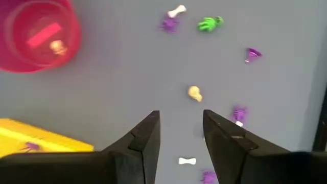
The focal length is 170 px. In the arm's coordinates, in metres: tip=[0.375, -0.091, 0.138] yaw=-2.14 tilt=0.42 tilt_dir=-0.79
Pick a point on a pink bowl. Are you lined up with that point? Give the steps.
Pink bowl: pixel (35, 33)
Going straight down, the gripper lands at: (160, 109)
Offset right in the picture ≈ -0.174 m
Offset up in the picture ≈ 0.106 m
Picture right, in the arm's axes = (cos(yaw), sin(yaw)) = (cos(-2.14), sin(-2.14)) = (-0.539, -0.842)
Picture up, in the arm's axes = (-sin(yaw), cos(yaw)) = (0.842, -0.539)
Move = offset right × picture right + offset up × picture up = -0.174 × (-0.539, -0.842) + 0.106 × (0.842, -0.539) = (0.183, 0.089) m
Target = tip + move = (0.375, -0.091) + (0.183, 0.089) = (0.558, -0.002) m
Distance to move = √(0.183² + 0.089²) = 0.203 m
Lined up (within 0.02 m)? 0.203 ≥ 0.02, so no
